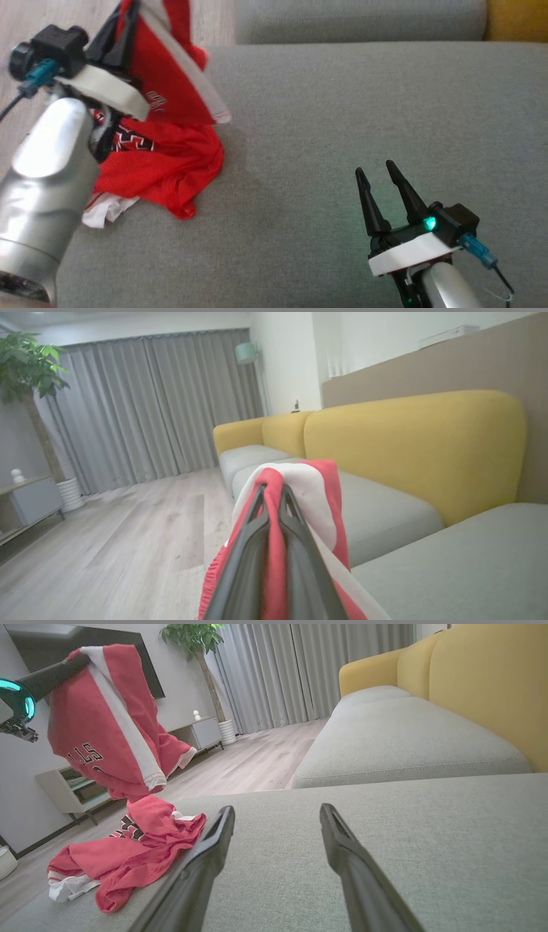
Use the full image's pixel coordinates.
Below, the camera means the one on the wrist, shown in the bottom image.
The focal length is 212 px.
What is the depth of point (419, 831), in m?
0.239
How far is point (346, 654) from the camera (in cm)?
302.6
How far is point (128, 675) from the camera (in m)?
0.265
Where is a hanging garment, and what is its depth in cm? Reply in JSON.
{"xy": [107, 730], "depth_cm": 25.2}
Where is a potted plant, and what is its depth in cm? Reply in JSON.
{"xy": [193, 636], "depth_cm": 282.5}
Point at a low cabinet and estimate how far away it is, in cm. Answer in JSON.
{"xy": [205, 730], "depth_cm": 286.3}
